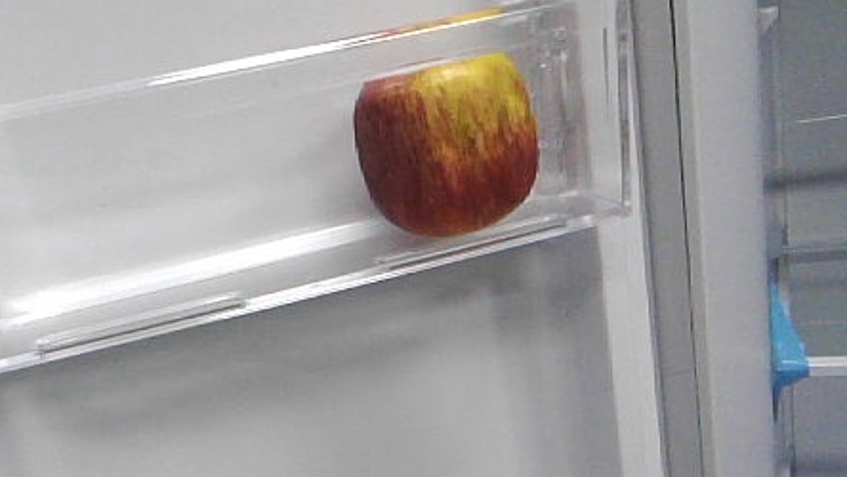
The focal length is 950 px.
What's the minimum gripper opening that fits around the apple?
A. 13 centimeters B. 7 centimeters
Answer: B
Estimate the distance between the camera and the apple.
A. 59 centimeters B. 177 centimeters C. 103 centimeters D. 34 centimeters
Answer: D
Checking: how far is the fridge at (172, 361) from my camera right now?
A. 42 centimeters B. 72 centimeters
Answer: A
